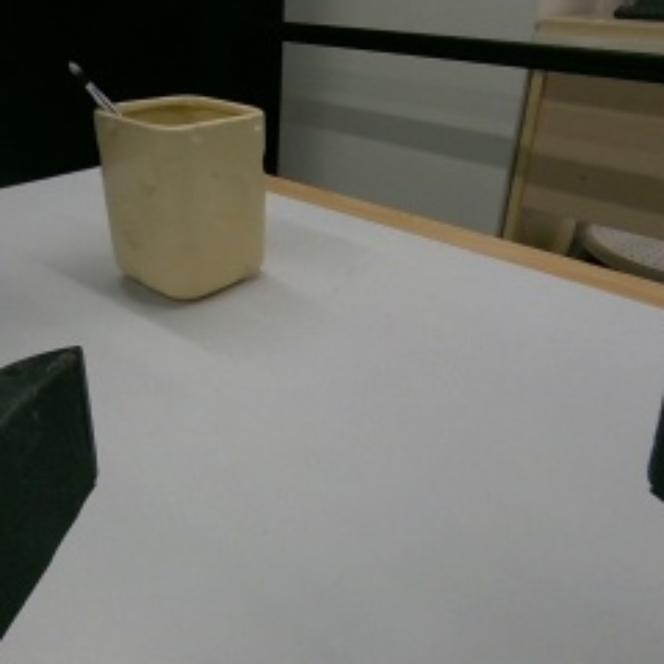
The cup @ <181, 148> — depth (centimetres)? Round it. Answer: 33 centimetres
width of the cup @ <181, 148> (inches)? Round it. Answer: 4 inches
